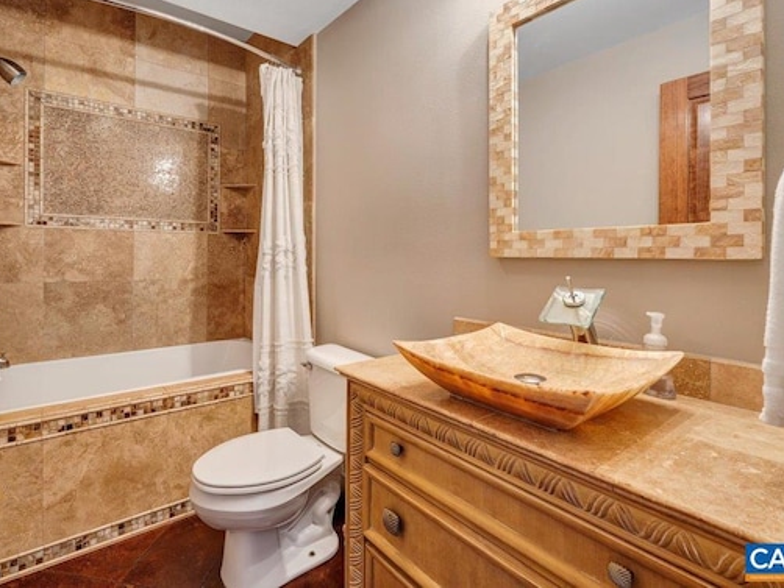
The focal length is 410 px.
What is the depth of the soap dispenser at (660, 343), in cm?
94.3
